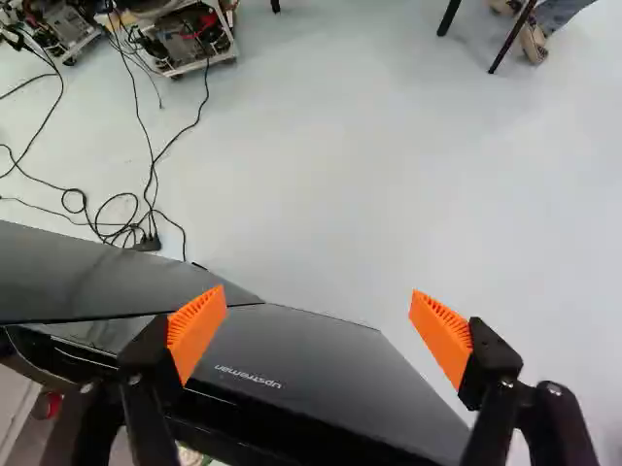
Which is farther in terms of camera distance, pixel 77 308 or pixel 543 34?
pixel 543 34

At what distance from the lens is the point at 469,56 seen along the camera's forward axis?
114.0 cm

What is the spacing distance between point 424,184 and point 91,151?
71.32 inches

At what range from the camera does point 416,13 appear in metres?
1.242

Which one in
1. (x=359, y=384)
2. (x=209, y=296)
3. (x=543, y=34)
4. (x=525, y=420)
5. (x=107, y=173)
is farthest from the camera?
(x=107, y=173)

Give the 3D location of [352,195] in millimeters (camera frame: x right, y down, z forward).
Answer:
(147, -217, 1062)

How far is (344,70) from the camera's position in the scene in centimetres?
121.3

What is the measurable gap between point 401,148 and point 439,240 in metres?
0.462

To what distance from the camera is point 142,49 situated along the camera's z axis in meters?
1.287

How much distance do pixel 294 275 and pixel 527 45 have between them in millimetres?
1492

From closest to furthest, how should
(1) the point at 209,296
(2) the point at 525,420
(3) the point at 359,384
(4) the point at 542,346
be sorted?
(2) the point at 525,420, (1) the point at 209,296, (3) the point at 359,384, (4) the point at 542,346

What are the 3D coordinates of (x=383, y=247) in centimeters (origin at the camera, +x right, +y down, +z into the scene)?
(27.0, 1.7, 99.2)

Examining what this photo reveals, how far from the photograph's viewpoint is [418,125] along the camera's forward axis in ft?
3.601

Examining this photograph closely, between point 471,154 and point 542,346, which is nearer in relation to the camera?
point 542,346

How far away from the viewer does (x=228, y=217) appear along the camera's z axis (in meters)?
1.105

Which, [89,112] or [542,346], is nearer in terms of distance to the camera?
[542,346]

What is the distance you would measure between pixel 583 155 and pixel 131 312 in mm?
1639

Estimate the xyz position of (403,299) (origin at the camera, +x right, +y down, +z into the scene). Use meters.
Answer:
(0.335, 0.227, 0.933)

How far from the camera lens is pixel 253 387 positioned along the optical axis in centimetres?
20.7

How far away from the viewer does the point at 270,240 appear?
3.456 feet

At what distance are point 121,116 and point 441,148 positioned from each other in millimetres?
1761

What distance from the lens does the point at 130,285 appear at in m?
0.448

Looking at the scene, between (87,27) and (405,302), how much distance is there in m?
2.489
